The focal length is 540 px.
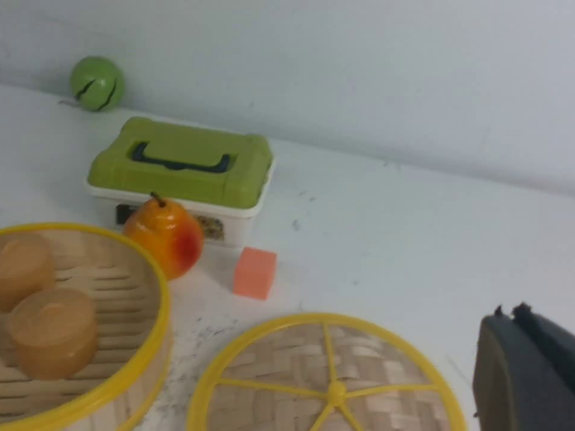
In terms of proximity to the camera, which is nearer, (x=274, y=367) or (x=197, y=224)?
(x=274, y=367)

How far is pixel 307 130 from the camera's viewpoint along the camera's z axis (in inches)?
32.99

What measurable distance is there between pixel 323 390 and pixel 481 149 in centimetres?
51.0

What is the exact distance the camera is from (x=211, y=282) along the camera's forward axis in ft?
1.888

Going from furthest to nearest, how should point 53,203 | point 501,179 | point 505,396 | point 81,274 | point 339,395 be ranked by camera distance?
point 501,179, point 53,203, point 81,274, point 339,395, point 505,396

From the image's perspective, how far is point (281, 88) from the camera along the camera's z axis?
808 mm

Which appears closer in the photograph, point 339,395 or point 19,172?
point 339,395

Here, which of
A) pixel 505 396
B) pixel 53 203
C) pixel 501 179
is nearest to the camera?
pixel 505 396

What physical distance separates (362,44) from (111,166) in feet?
1.252

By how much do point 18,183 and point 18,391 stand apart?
1.106 ft

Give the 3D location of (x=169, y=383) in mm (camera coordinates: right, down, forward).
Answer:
(-102, 145, 469)

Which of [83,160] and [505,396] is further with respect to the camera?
[83,160]

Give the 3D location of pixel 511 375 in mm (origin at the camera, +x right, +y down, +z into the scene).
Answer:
(38, 27, 93)

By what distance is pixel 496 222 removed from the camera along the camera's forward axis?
705 mm

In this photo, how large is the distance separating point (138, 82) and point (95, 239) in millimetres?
402

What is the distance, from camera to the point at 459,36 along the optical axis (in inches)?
28.31

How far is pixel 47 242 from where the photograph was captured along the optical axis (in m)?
0.508

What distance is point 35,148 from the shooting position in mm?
744

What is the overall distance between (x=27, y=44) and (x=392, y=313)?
0.693 m

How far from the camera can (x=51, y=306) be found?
0.425m

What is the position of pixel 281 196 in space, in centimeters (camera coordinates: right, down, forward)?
(-0.8, -2.5, 71.8)

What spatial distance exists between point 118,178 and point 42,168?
0.615 ft

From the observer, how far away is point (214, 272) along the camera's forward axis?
588 millimetres
